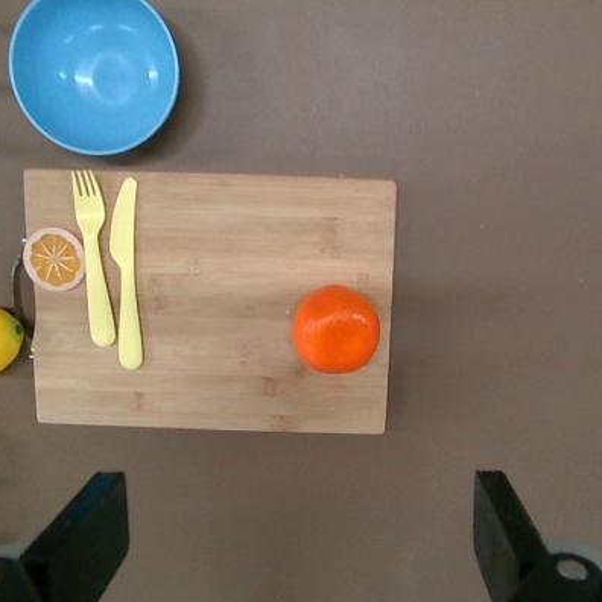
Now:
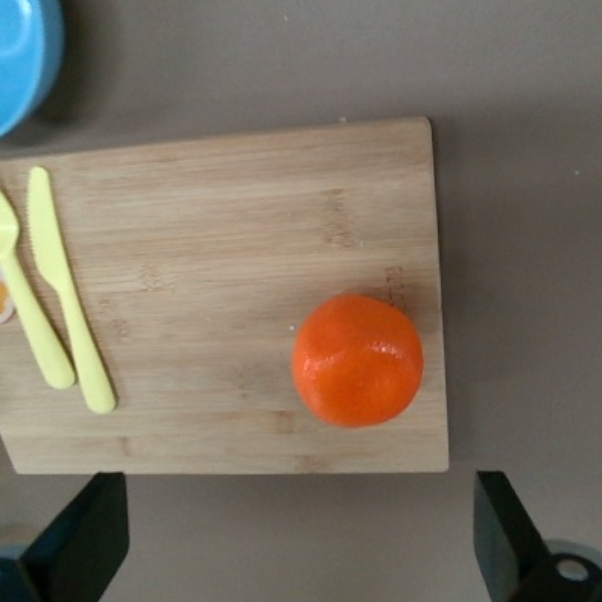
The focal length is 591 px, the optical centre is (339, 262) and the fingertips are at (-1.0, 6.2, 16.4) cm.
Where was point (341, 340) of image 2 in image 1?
[332, 306]
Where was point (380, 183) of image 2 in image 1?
[361, 216]
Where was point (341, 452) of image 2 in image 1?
[307, 413]
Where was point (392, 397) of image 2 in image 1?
[359, 352]
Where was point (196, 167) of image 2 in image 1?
[243, 192]
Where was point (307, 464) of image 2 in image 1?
[281, 423]
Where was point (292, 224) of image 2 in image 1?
[300, 237]
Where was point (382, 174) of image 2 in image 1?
[363, 210]
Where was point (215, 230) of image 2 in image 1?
[246, 236]
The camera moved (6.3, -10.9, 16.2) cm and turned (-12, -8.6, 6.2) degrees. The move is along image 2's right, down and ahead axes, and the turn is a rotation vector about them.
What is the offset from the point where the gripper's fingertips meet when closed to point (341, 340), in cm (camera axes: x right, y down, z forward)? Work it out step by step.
In image 1: (332, 306)
Lens distortion: small
Corrected for the turn = (332, 306) rotated by (12, 8.6, -6.2) degrees = (420, 177)
Shift in y = 177 - 340 = -163 px
Pixels from centre = 177 - 262 = -85 px
Depth = (focal length × move down - pixels from centre × move ahead) / shift = (591 × (-10.9) - (-85) × 16.2) / (-163) = (-6441.9 - (-1377)) / (-163) = -5064.9 / (-163) = 31.1 cm
Right of the camera = (x - centre x) × depth / focal length = (341 - 339) × 31.1 / 591 = 0.1 cm
Down from the camera = (y - centre y) × depth / focal length = (340 - 262) × 31.1 / 591 = 4.1 cm
Offset = (right, down, depth) - fingertips = (0.1, 4.1, 31.1) - (-1.0, 6.2, 16.4) = (1.1, -2.1, 14.7) cm
Between the fingers? no
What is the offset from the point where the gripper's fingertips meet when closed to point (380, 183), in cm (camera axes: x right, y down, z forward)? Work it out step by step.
In image 1: (361, 216)
Lens distortion: small
Corrected for the turn = (361, 216) rotated by (12, 8.6, -6.2) degrees = (441, 78)
Shift in y = 78 - 183 = -105 px
Pixels from centre = 78 - 262 = -184 px
Depth = (focal length × move down - pixels from centre × move ahead) / shift = (591 × (-10.9) - (-184) × 16.2) / (-105) = (-6441.9 - (-2980.8)) / (-105) = -3461.1 / (-105) = 33.0 cm
Right of the camera = (x - centre x) × depth / focal length = (380 - 339) × 33.0 / 591 = 2.3 cm
Down from the camera = (y - centre y) × depth / focal length = (183 - 262) × 33.0 / 591 = -4.4 cm
Offset = (right, down, depth) - fingertips = (2.3, -4.4, 33.0) - (-1.0, 6.2, 16.4) = (3.3, -10.6, 16.6) cm
Between the fingers? no
